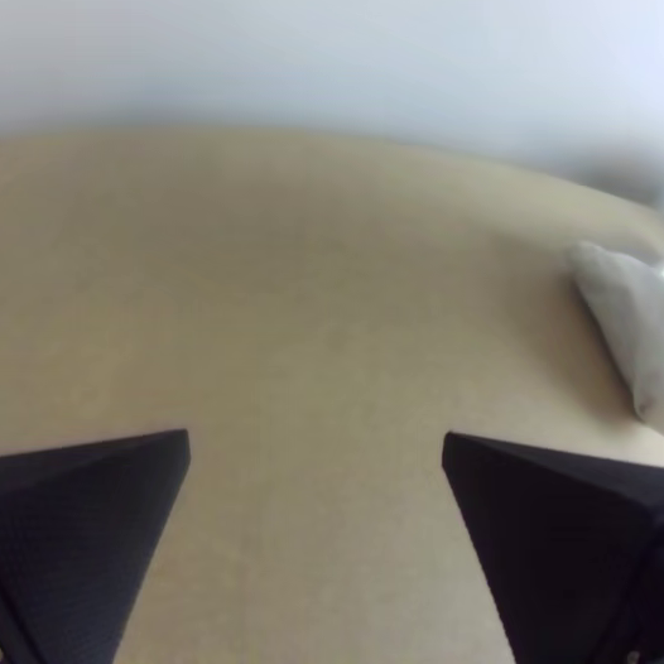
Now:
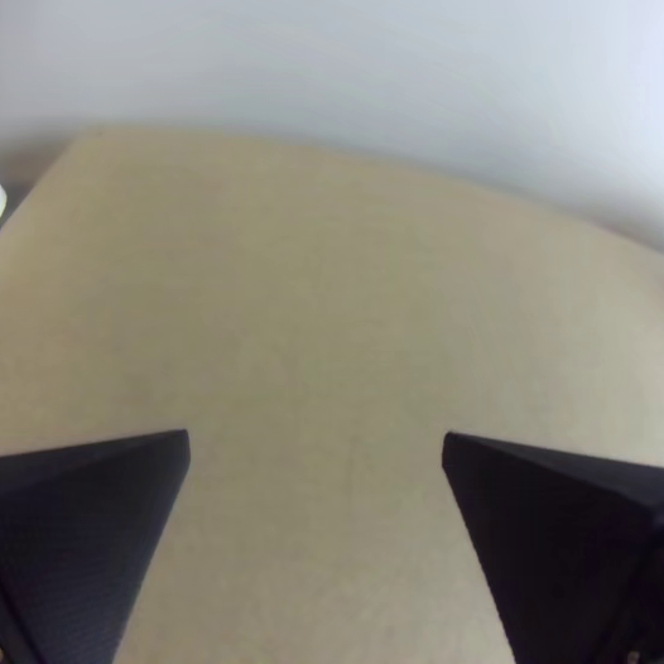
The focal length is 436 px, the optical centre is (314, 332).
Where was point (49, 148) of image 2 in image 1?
out of view
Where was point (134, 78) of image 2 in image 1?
[26, 79]
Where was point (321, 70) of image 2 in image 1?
[229, 35]
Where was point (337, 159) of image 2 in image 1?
[249, 144]
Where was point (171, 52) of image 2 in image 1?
[58, 44]
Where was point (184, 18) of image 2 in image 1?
[67, 4]
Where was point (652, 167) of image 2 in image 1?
[636, 115]
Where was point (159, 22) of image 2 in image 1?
[41, 13]
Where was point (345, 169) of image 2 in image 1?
[256, 156]
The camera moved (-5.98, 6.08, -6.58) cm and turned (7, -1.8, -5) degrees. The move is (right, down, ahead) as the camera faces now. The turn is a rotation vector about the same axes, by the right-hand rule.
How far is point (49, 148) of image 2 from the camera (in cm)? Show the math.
In image 1: out of view, so can't triangulate
Depth ≈ 54.2 cm
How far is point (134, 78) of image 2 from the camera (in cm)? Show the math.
In image 1: (26, 79)
Lens distortion: too large to triangulate
Depth ≈ 47.3 cm
